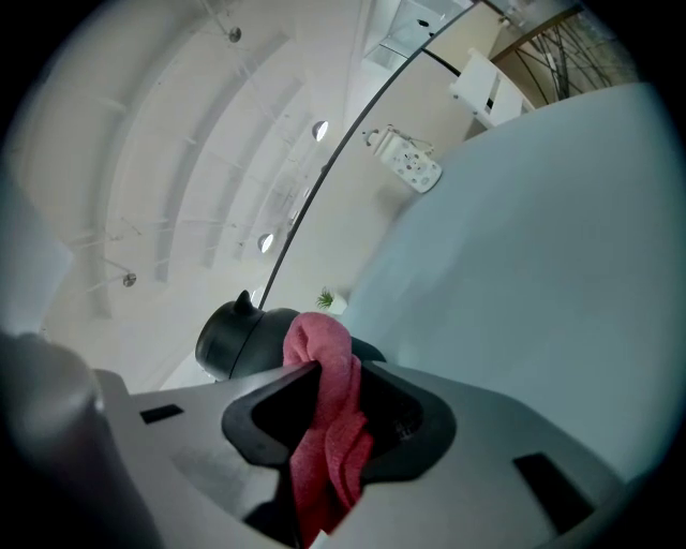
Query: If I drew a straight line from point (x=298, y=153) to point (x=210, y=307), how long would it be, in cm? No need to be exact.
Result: 504 cm
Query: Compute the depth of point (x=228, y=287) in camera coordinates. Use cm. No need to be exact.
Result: 376 cm
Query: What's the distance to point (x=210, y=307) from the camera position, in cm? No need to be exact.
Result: 296 cm
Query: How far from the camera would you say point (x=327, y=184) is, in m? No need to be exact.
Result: 0.42 m
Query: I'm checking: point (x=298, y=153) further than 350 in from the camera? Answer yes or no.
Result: no
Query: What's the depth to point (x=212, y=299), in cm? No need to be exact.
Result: 314 cm
